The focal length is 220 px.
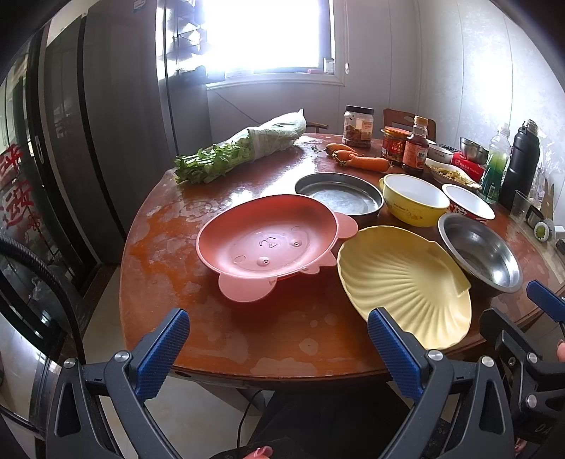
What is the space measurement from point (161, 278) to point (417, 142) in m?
0.576

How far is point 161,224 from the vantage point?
290 mm

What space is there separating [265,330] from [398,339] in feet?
0.375

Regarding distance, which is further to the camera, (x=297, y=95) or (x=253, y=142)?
(x=297, y=95)

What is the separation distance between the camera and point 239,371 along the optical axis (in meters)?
0.141

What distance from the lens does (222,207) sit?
0.320 m

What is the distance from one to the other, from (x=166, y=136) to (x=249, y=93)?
2.463ft

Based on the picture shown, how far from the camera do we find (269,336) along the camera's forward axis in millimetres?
164

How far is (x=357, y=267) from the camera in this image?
0.679ft

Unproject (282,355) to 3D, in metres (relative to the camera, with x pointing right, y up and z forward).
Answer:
(0.002, -0.083, 0.152)

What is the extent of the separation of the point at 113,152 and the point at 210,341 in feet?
3.585

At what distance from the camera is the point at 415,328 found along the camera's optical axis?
15.5 centimetres

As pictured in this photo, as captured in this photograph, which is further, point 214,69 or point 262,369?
point 214,69

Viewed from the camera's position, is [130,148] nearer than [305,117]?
Yes

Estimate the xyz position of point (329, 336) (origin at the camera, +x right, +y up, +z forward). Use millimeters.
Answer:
(40, -73, 163)

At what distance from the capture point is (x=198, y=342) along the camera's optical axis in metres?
0.158

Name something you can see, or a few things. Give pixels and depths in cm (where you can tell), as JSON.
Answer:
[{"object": "red-and-white bowl", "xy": [468, 203]}, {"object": "round wooden table", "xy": [212, 332], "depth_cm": 16.6}, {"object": "sauce bottle", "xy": [418, 148], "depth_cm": 40.5}, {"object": "yellow shell-shaped plate", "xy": [406, 282], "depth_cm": 19.5}, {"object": "pink animal-shaped plate", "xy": [268, 244], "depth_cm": 24.3}, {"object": "steel bowl", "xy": [484, 251]}]

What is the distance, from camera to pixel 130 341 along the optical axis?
150 mm
